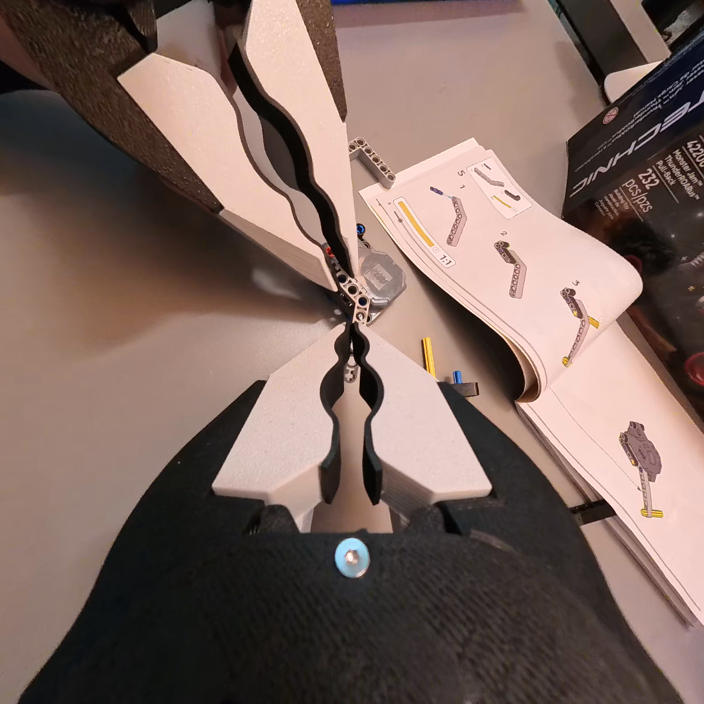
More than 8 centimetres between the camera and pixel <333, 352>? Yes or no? yes
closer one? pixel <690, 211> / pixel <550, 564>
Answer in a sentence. Pixel <550, 564> sits closer.
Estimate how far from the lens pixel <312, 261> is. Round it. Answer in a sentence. It's 14 centimetres away.
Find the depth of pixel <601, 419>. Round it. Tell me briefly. 22 centimetres.
